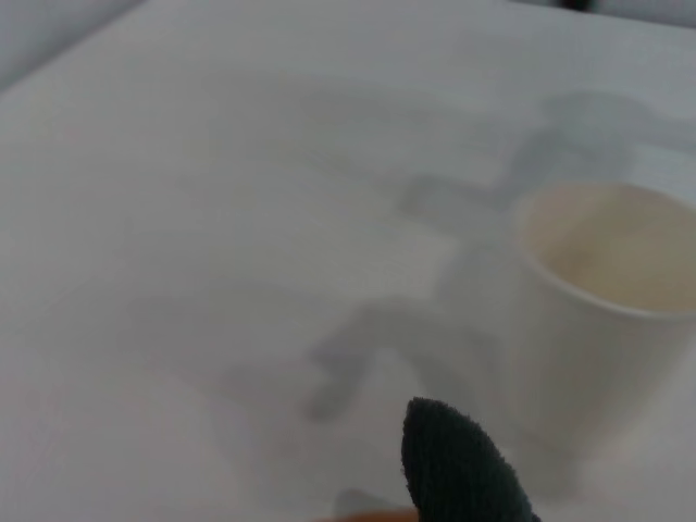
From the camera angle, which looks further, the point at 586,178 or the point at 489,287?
the point at 586,178

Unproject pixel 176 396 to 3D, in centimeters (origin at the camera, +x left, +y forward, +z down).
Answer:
(6.4, 26.1, 5.2)

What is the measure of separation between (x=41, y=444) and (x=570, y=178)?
1.064ft

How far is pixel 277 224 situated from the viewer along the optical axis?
35.3 centimetres

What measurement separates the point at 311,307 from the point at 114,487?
0.115 metres

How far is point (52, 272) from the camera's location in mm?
311

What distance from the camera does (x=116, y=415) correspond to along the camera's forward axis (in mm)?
252

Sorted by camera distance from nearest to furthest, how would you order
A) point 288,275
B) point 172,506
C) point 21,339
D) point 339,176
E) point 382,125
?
point 172,506 < point 21,339 < point 288,275 < point 339,176 < point 382,125

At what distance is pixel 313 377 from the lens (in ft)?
0.895

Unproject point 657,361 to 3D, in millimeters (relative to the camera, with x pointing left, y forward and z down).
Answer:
(-100, 212, 31)

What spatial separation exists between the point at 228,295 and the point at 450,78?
29.4 cm

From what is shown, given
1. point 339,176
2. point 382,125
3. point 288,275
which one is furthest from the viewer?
point 382,125

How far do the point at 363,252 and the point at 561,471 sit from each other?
14.2 cm

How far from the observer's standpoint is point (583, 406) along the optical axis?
0.232 m

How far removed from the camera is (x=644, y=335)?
0.197 m

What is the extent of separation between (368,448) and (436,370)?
1.99 inches

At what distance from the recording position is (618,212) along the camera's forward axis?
0.242 m

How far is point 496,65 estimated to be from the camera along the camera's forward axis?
540 millimetres

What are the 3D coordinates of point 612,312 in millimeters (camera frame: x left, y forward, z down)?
(-78, 191, 14)

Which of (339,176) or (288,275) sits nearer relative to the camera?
(288,275)

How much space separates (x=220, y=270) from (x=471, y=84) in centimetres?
28.3

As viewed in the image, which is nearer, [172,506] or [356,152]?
[172,506]

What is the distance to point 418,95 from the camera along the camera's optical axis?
488 millimetres
